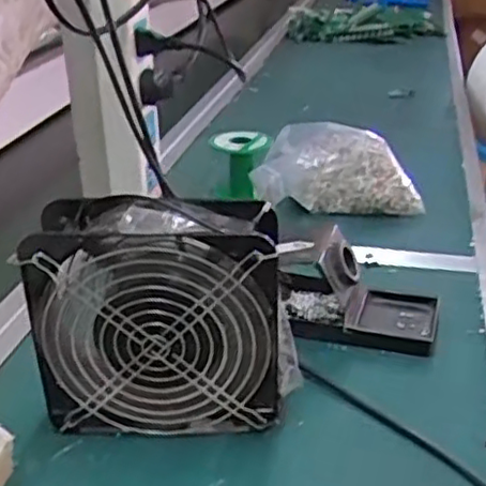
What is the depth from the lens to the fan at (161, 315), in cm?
46.6
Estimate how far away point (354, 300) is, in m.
0.556
